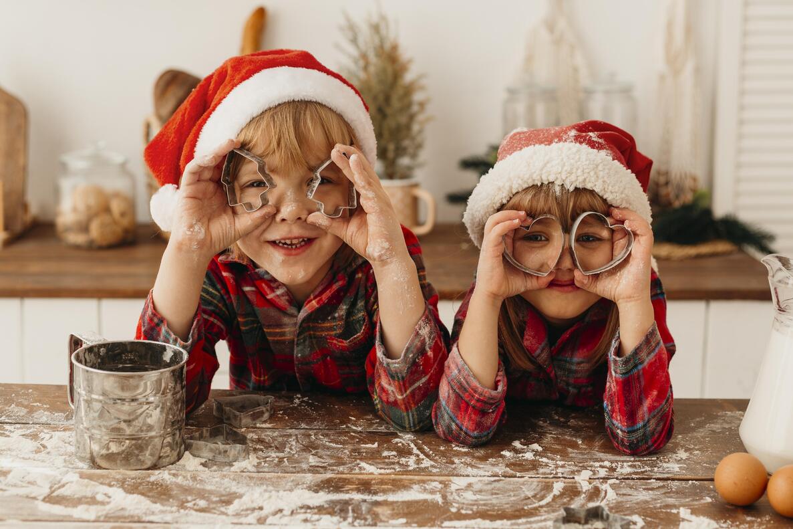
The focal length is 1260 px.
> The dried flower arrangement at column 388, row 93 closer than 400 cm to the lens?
Yes.
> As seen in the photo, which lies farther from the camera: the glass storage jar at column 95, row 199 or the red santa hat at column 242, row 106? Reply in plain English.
Of the glass storage jar at column 95, row 199 and the red santa hat at column 242, row 106, the one farther from the camera is the glass storage jar.
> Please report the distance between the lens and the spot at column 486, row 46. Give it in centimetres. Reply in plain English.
The image puts the spot at column 486, row 46 at a depth of 237 cm.
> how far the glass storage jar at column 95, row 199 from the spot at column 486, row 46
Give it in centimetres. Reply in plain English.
The glass storage jar at column 95, row 199 and the spot at column 486, row 46 sit about 77 cm from each other.
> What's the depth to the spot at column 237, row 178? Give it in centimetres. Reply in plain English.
Along the camera's viewing axis, the spot at column 237, row 178 is 135 cm out.
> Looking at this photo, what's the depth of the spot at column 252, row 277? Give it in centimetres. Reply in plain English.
The distance from the camera to the spot at column 252, row 277 comes out to 144 cm.
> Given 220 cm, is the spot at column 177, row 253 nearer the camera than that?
Yes.
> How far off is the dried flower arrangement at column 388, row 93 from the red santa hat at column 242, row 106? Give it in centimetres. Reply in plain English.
The distance from the red santa hat at column 242, row 106 to the dried flower arrangement at column 388, row 93 is 91 cm.
